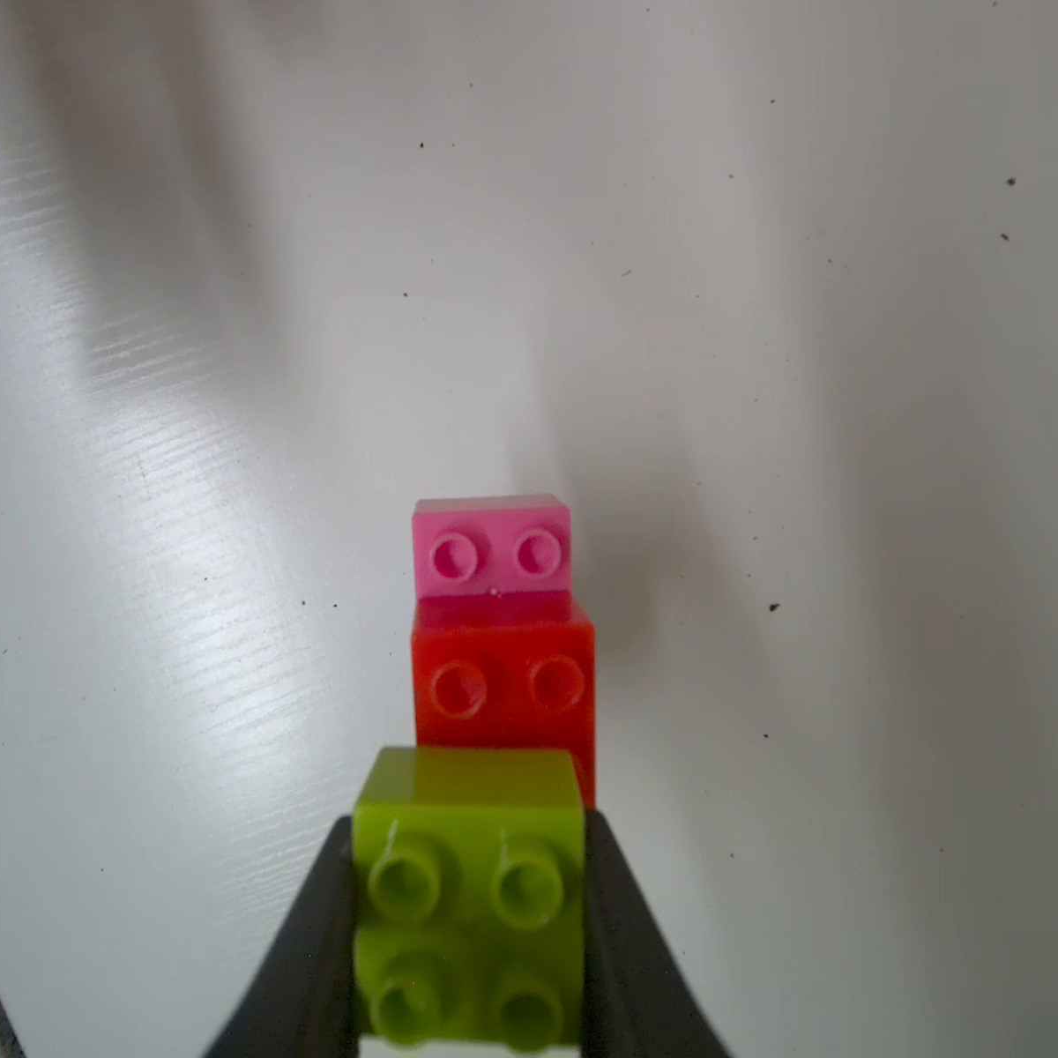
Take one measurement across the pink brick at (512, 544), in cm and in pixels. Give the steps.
Physical span ≈ 2.8 cm
Edges: (414, 549), (571, 541)
Span in the image = √((571 - 414)² + (549 - 541)²) = 157 px
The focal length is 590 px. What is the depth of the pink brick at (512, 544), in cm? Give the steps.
Distance from the camera = focal length · physical span / span in the image = 590 · 2.8 / 157 = 10.5 cm
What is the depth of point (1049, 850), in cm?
24.1
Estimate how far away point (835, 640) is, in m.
0.227
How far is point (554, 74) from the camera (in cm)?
20.1
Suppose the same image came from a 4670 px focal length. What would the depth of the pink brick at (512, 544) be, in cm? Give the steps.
Distance from the camera = focal length · physical span / span in the image = 4670 · 2.8 / 157 = 83.3 cm
